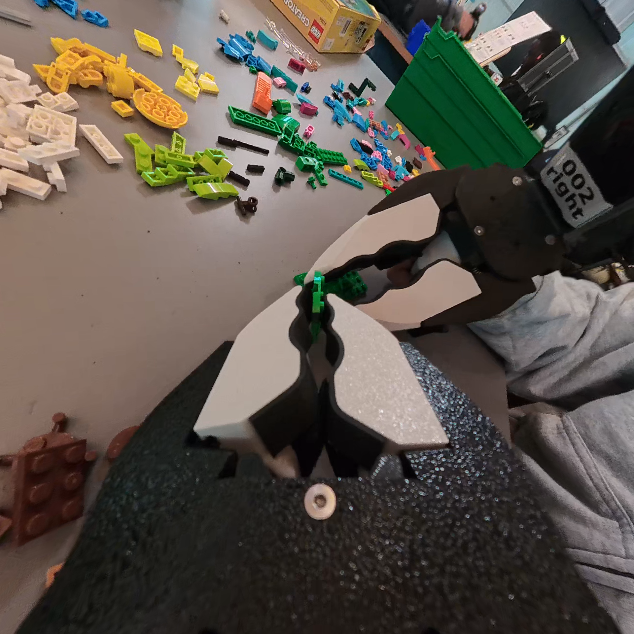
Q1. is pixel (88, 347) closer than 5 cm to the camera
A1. No.

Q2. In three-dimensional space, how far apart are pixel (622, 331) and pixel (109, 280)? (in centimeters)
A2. The direct distance between pixel (622, 331) and pixel (109, 280) works out to 41.5 cm.

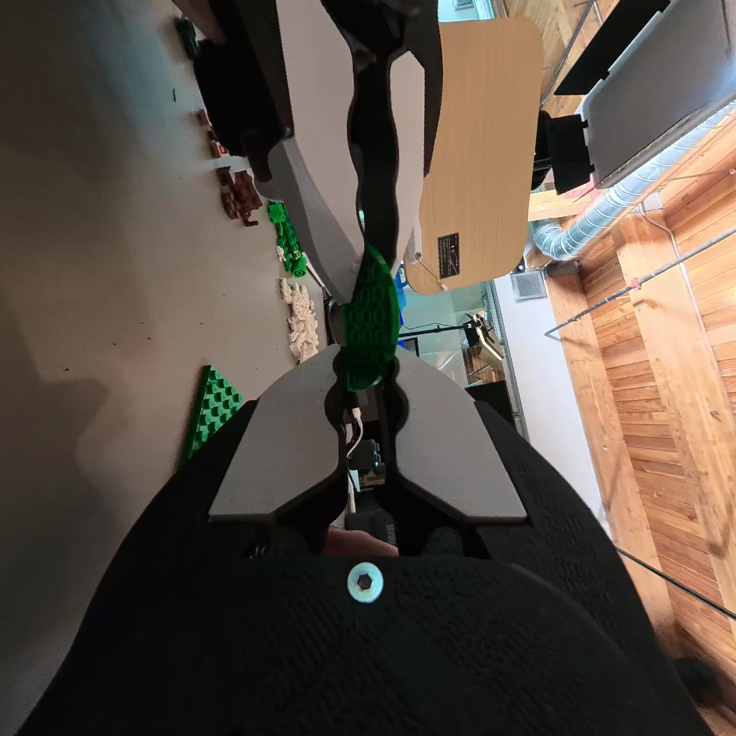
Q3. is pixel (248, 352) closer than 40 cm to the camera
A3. Yes.

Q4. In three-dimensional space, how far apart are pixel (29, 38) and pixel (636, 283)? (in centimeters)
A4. The direct distance between pixel (29, 38) and pixel (636, 283) works out to 324.6 cm.

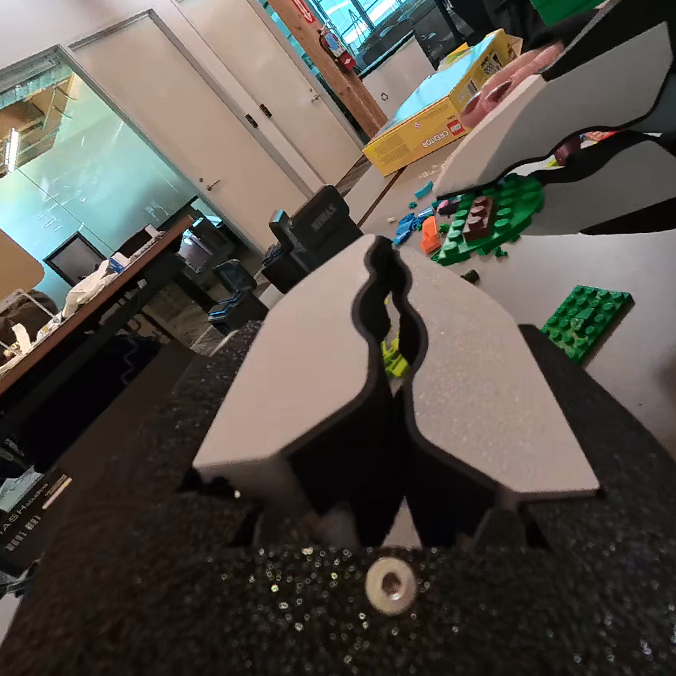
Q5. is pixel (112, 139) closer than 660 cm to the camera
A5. Yes.

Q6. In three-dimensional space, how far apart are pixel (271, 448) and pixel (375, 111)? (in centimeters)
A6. The direct distance between pixel (271, 448) and pixel (375, 111) works out to 409.8 cm.

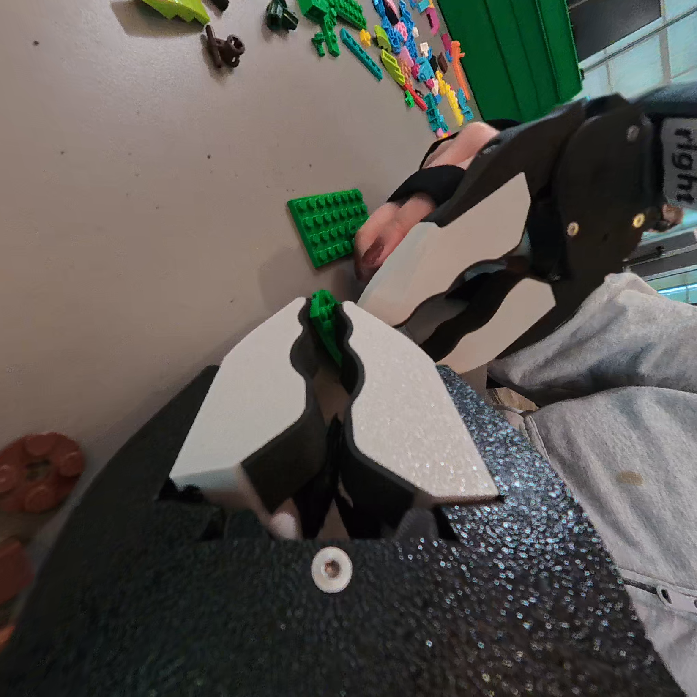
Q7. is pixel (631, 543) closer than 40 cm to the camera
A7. Yes.

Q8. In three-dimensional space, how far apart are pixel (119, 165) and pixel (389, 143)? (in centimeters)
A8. The direct distance between pixel (119, 165) and pixel (389, 143) works out to 21.2 cm.

